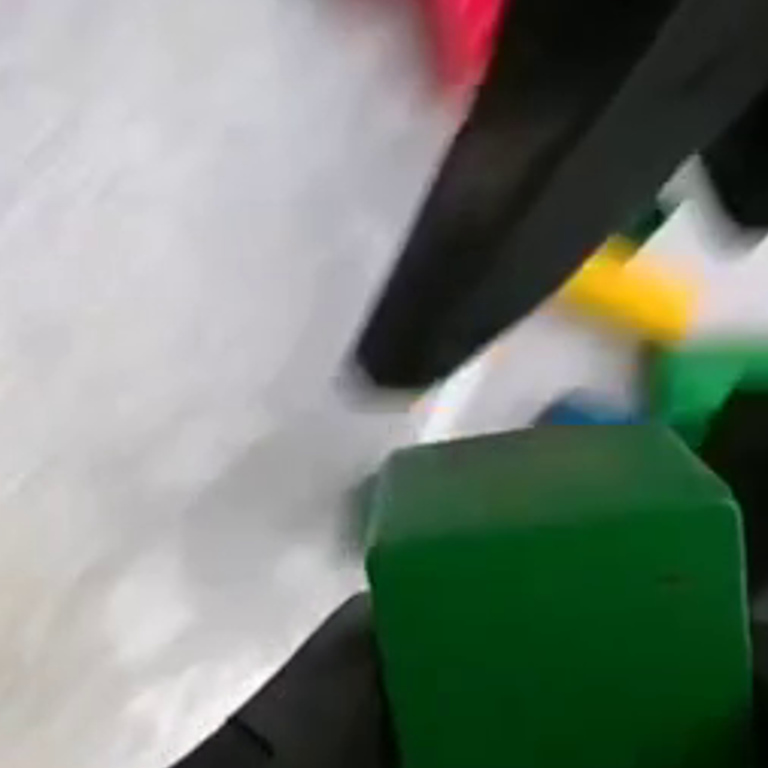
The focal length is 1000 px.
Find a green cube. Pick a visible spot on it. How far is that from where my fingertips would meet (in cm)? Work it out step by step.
Where the fingertips would meet: at (537, 659), depth ~ 10.9 cm
Green cube: at (553, 532), depth ~ 7.7 cm
Forward = object depth - fingertip depth = 7.7 - 10.9 = -3.2 cm
Right of the fingertips ~ -0.2 cm
Down from the fingertips ~ -1.5 cm
Total distance = sqrt(forward**2 + right**2 + down**2) = sqrt((-3.2)**2 + (-0.2)**2 + (-1.5)**2) = 3.5 cm
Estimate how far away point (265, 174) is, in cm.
36.5
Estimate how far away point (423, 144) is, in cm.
39.6
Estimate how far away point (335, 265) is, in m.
0.369
